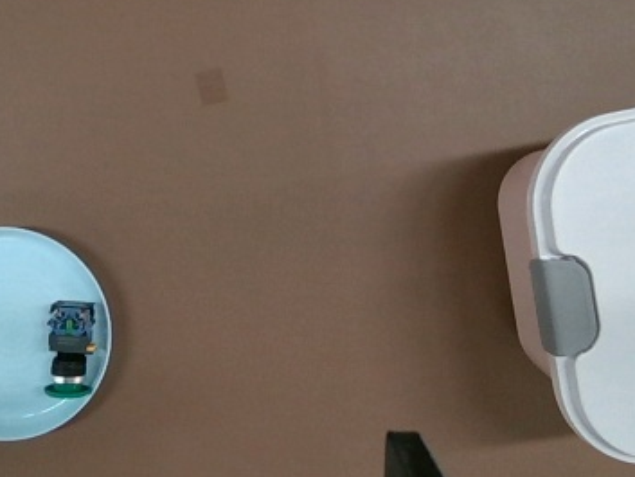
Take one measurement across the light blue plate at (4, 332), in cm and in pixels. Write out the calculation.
Real size ~ 18.3 cm
Edges: (4, 227), (4, 440)
Apparent size = 440 - 227 = 213 px
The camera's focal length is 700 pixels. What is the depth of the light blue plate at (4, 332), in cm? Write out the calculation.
Depth = focal length * real size / apparent size = 700 * 18.3 / 213 = 60.1 cm
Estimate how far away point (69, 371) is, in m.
0.58
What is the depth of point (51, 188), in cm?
60.7
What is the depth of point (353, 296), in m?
0.61
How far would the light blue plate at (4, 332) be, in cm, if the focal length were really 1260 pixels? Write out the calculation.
Depth = focal length * real size / apparent size = 1260 * 18.3 / 213 = 108.3 cm
